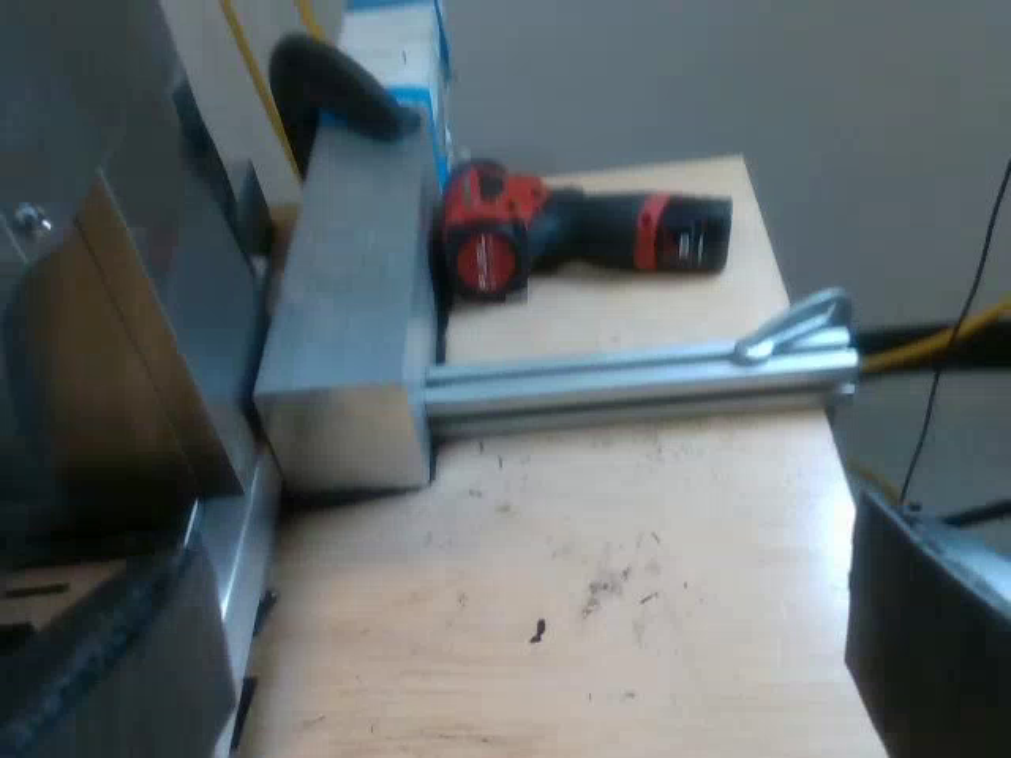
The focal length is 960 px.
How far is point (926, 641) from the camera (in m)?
0.10
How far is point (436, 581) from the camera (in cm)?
48.6
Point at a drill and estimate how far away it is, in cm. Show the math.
Position in the image: (507, 228)
Opposite edges: (439, 223), (723, 267)
Size in pixels = √((723 - 439)² + (267 - 223)²) = 287 px
Actual size ≈ 18.8 cm
Distance from the camera = focal length · actual size / size in pixels = 960 · 18.8 / 287 = 62.9 cm
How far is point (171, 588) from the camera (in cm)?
9.5
